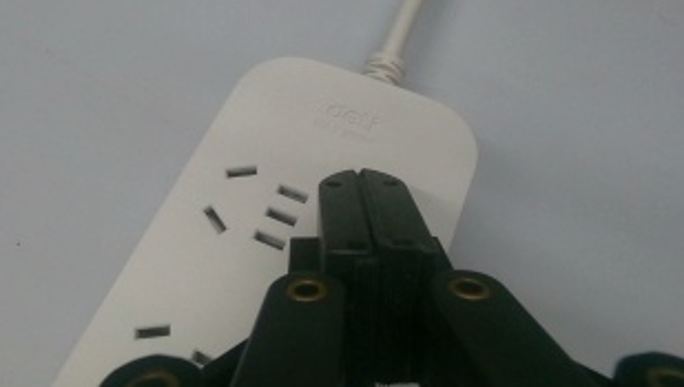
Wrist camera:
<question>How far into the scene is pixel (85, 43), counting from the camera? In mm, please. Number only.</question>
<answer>176</answer>
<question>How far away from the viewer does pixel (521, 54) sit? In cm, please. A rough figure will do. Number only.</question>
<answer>18</answer>
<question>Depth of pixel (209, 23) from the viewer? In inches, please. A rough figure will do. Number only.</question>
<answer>7</answer>
